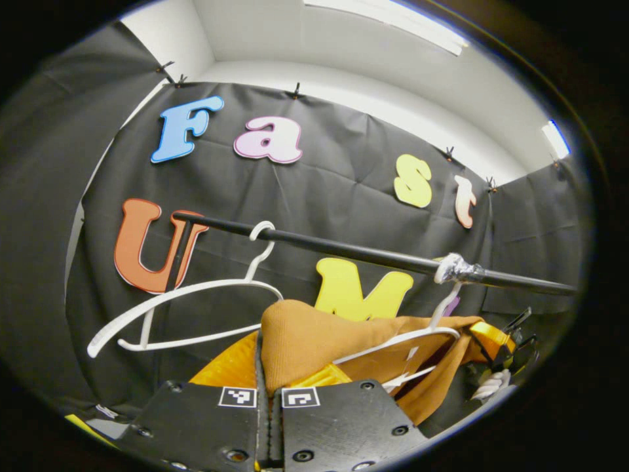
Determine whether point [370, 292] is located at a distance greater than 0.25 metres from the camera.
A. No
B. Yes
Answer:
B. Yes
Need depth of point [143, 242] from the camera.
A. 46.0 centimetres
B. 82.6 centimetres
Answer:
A. 46.0 centimetres
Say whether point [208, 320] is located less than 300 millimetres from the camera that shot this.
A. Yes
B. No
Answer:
B. No
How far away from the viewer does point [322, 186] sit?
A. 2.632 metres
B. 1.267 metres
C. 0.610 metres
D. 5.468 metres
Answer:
C. 0.610 metres
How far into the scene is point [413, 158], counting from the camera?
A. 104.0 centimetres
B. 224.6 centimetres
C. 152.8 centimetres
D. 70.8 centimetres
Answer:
D. 70.8 centimetres
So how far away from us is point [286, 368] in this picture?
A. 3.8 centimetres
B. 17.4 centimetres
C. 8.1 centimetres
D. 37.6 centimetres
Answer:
C. 8.1 centimetres
